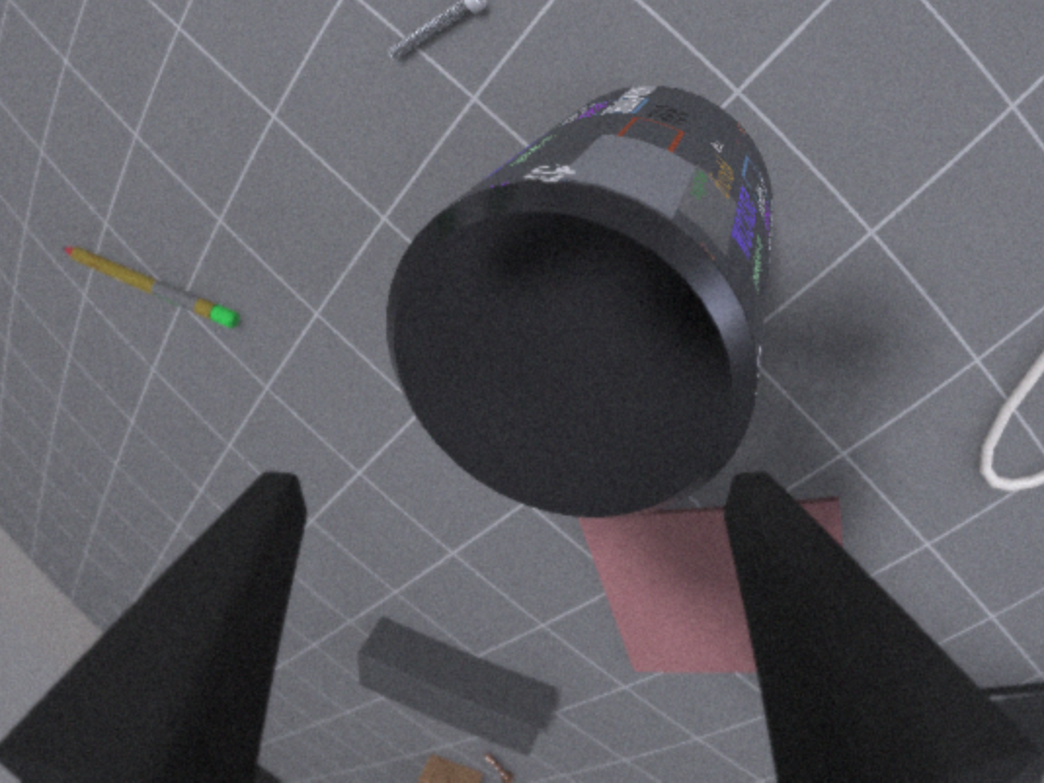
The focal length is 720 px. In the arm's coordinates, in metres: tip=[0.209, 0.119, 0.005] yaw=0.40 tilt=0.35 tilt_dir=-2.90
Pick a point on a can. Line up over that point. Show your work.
Can: pixel (594, 309)
Going straight down, the gripper lands at: (574, 388)
Gap right in the image ≈ 0.003 m
Gap up in the image ≈ 0.017 m
Image right, in the arm's axes = (cos(yaw), sin(yaw)) = (cos(0.40), sin(0.40)) = (0.921, 0.389)
Image up, in the arm's axes = (-sin(yaw), cos(yaw)) = (-0.389, 0.921)
Move = gap right · image right + gap up · image up = 0.003 · (0.921, 0.389) + 0.017 · (-0.389, 0.921) = (-0.004, 0.017) m
New position = tip + move = (0.209, 0.119) + (-0.004, 0.017) = (0.205, 0.136) m
Length of the move = √((-0.004)² + 0.017²) = 0.017 m
Lined up before moving (within 0.02 m)? 0.017 < 0.02, so yes
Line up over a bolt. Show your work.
Bolt: pixel (440, 22)
Going straight down, the gripper lands at: (574, 388)
Gap right in the image ≈ -0.075 m
Gap up in the image ≈ 0.053 m
Image right, in the arm's axes = (cos(yaw), sin(yaw)) = (cos(0.40), sin(0.40)) = (0.921, 0.389)
Image up, in the arm's axes = (-sin(yaw), cos(yaw)) = (-0.389, 0.921)
Move = gap right · image right + gap up · image up = -0.075 · (0.921, 0.389) + 0.053 · (-0.389, 0.921) = (-0.090, 0.020) m
New position = tip + move = (0.209, 0.119) + (-0.090, 0.020) = (0.119, 0.139) m
Length of the move = √((-0.090)² + 0.020²) = 0.092 m
Lined up before moving (within 0.02 m)? 0.092 ≥ 0.02, so no
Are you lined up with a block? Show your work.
Block: pixel (453, 686)
Going straight down, the gripper lands at: (574, 388)
Gap right in the image ≈ -0.077 m
Gap up in the image ≈ -0.270 m
Image right, in the arm's axes = (cos(yaw), sin(yaw)) = (cos(0.40), sin(0.40)) = (0.921, 0.389)
Image up, in the arm's axes = (-sin(yaw), cos(yaw)) = (-0.389, 0.921)
Move = gap right · image right + gap up · image up = -0.077 · (0.921, 0.389) + (-0.270) · (-0.389, 0.921) = (0.034, -0.279) m
New position = tip + move = (0.209, 0.119) + (0.034, -0.279) = (0.243, -0.160) m
Length of the move = √(0.034² + (-0.279)²) = 0.281 m
Lined up (within 0.02 m)? 0.281 ≥ 0.02, so no
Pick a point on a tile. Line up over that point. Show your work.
Tile: pixel (682, 586)
Going straight down, the gripper lands at: (574, 388)
Gap right in the image ≈ 0.027 m
Gap up in the image ≈ -0.168 m
Image right, in the arm's axes = (cos(yaw), sin(yaw)) = (cos(0.40), sin(0.40)) = (0.921, 0.389)
Image up, in the arm's axes = (-sin(yaw), cos(yaw)) = (-0.389, 0.921)
Move = gap right · image right + gap up · image up = 0.027 · (0.921, 0.389) + (-0.168) · (-0.389, 0.921) = (0.090, -0.144) m
New position = tip + move = (0.209, 0.119) + (0.090, -0.144) = (0.299, -0.025) m
Length of the move = √(0.090² + (-0.144)²) = 0.170 m
Lined up before moving (within 0.02 m)? 0.170 ≥ 0.02, so no
